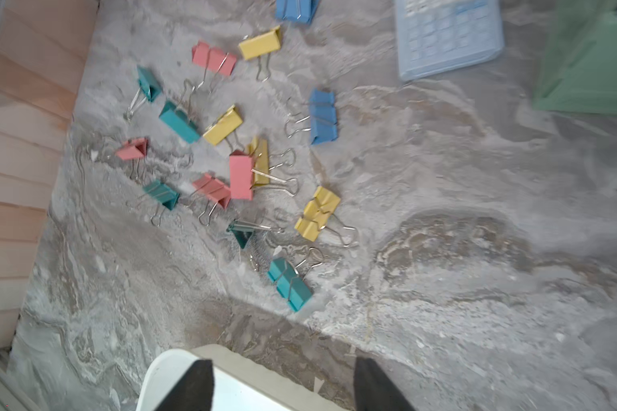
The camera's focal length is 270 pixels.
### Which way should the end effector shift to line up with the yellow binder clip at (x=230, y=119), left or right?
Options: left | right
left

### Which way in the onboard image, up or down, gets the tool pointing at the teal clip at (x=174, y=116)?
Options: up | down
up

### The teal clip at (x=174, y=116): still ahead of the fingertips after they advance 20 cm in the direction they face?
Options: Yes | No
Yes

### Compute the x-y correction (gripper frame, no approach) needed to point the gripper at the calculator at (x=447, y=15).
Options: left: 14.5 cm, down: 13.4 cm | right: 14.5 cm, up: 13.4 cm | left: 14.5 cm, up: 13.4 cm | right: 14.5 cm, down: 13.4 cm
right: 14.5 cm, up: 13.4 cm

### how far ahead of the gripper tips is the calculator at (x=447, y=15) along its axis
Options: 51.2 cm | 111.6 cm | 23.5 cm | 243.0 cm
23.5 cm

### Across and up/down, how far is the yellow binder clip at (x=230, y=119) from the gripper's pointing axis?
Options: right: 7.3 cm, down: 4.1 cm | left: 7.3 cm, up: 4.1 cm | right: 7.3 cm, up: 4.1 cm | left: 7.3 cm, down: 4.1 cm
left: 7.3 cm, up: 4.1 cm

